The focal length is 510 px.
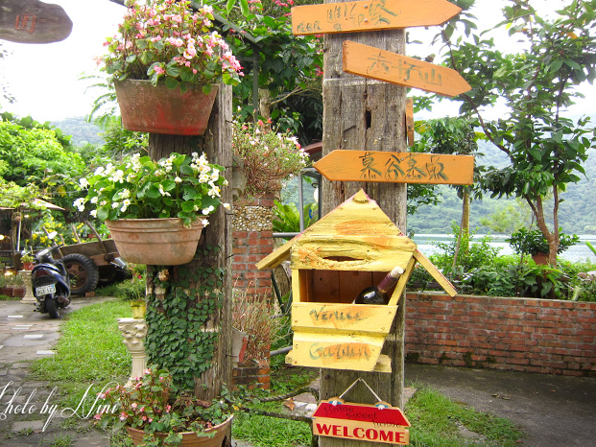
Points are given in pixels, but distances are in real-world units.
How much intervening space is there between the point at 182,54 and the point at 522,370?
16.1 feet

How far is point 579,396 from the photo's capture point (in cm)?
480

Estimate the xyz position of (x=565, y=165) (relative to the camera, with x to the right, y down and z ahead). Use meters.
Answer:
(2.84, -0.62, 5.44)

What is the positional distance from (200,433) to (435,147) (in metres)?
4.99

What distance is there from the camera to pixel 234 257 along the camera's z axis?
17.0ft

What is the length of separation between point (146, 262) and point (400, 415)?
133 cm

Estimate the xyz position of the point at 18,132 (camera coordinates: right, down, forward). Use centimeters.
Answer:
(-967, -314, 1735)

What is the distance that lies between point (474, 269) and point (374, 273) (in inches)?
165

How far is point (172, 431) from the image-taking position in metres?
2.55

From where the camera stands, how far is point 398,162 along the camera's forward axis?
2.20 metres

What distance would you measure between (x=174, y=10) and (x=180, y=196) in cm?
88

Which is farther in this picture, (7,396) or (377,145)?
(7,396)

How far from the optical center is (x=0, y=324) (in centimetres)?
712

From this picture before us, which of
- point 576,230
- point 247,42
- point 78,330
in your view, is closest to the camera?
point 247,42

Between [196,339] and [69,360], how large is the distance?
323cm

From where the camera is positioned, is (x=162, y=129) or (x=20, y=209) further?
(x=20, y=209)

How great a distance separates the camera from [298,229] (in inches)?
266

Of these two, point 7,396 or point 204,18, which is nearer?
point 204,18

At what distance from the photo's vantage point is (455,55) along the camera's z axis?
18.5ft

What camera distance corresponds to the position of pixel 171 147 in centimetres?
277

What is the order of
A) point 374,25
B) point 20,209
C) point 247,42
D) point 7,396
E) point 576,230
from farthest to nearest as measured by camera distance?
point 20,209
point 576,230
point 247,42
point 7,396
point 374,25

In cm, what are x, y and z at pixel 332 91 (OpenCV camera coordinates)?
(16, -60, 233)

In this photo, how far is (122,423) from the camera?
266cm
